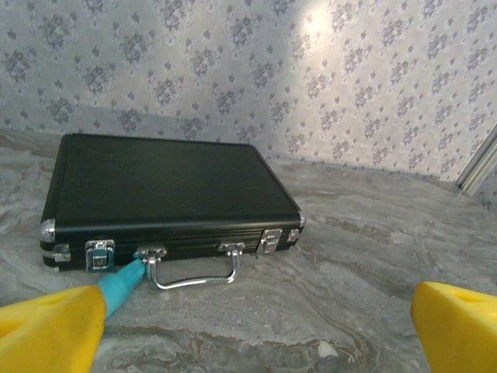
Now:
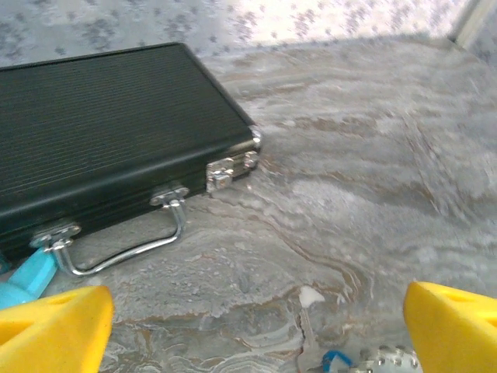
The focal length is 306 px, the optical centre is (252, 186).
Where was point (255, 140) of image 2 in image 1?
[300, 221]
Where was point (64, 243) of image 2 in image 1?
[156, 259]
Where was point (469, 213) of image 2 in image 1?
hidden
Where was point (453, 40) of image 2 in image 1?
[459, 187]
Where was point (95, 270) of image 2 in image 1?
[168, 286]
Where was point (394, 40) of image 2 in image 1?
[410, 177]
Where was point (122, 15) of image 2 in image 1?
[212, 119]
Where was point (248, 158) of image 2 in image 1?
[292, 234]
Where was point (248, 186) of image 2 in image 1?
[286, 257]
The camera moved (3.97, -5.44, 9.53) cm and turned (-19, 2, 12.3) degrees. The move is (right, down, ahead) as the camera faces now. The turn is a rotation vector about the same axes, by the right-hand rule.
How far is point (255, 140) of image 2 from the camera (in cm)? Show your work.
In image 1: (300, 221)
Lens distortion: small
Corrected for the turn = (300, 221) rotated by (19, -2, -12.3) degrees = (285, 109)
Disparity in y = 109 - 140 = -31 px
Pixels from centre = 109 - 186 = -77 px
Depth = (focal length * move down - pixels from centre * move ahead) / disparity = (306 * (-5.44) - (-77) * 9.53) / (-31) = (-1664.64 - (-733.81)) / (-31) = -930.83 / (-31) = 30.0 cm
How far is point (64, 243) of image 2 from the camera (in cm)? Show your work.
In image 1: (156, 259)
Lens distortion: small
Corrected for the turn = (156, 259) rotated by (19, -2, -12.3) degrees = (154, 177)
Disparity in x = 154 - 64 = 90 px
Pixels from centre = 154 - 252 = -98 px
Depth = (focal length * move right - pixels from centre * move ahead) / disparity = (306 * 3.97 - (-98) * 9.53) / 90 = (1214.82 - (-933.94)) / 90 = 2148.76 / 90 = 23.9 cm
